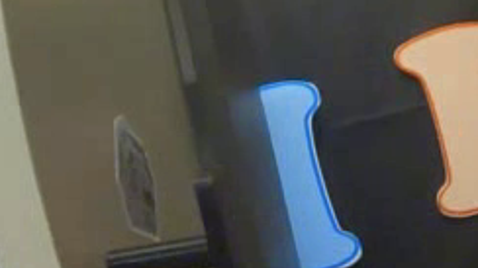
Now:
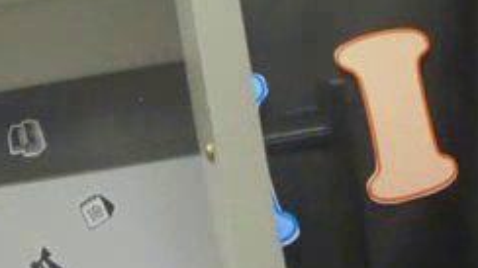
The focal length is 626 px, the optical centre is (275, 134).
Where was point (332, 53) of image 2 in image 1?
[391, 54]
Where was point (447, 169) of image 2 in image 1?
out of view
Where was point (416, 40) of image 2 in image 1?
out of view
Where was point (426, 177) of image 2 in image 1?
out of view
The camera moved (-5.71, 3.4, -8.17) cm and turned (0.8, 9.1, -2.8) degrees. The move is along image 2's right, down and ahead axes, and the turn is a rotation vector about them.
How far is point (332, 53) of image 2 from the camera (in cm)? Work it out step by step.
Match in image 1: (391, 54)
Lens distortion: too large to triangulate
Estimated depth ≈ 100.7 cm
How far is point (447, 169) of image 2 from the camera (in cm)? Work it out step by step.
Match in image 1: out of view, so can't triangulate
Estimated depth ≈ 104.3 cm
